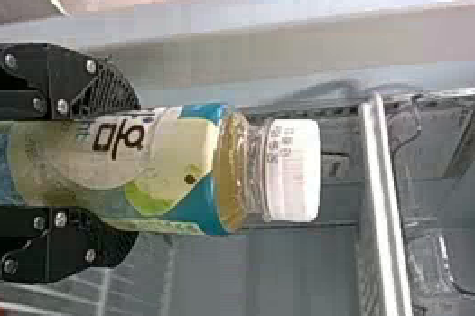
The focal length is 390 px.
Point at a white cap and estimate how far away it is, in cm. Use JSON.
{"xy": [291, 152], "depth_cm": 13.6}
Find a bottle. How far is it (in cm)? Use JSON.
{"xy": [172, 168], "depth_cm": 13.2}
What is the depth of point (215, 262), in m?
0.590
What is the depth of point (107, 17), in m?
0.273
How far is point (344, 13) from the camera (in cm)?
23.0
